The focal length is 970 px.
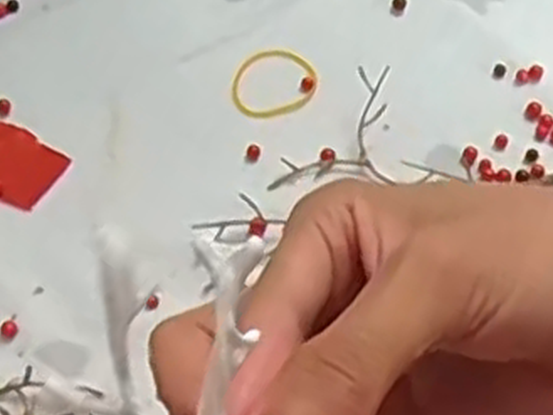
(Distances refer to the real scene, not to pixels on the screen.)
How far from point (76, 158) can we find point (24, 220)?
0.144ft

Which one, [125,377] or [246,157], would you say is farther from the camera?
[246,157]

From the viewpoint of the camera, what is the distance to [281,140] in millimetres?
485

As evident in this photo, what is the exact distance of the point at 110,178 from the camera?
473 mm

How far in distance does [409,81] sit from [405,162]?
0.197ft

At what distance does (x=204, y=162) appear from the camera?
481 mm

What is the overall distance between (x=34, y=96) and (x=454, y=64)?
0.743 feet

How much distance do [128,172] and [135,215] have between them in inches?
1.11

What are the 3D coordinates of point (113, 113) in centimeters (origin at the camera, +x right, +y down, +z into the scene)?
(-8.4, -4.8, 49.7)

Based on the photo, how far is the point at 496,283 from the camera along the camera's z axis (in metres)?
0.199

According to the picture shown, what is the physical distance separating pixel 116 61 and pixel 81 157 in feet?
0.215

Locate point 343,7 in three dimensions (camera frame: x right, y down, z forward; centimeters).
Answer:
(3.9, -11.6, 55.8)

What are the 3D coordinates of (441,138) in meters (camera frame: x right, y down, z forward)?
(0.085, -0.036, 0.498)

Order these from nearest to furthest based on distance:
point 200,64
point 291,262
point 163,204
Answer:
point 291,262
point 163,204
point 200,64

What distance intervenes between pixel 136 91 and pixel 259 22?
0.088 meters

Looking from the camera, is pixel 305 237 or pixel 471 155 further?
pixel 471 155

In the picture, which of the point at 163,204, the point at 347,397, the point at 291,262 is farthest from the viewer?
the point at 163,204

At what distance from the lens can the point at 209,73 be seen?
52.0 cm

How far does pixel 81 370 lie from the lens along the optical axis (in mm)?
407

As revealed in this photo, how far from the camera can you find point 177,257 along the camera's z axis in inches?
17.34

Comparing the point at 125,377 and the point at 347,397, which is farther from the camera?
the point at 125,377

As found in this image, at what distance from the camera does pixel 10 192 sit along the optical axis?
1.524 ft

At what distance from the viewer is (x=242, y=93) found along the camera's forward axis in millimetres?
511
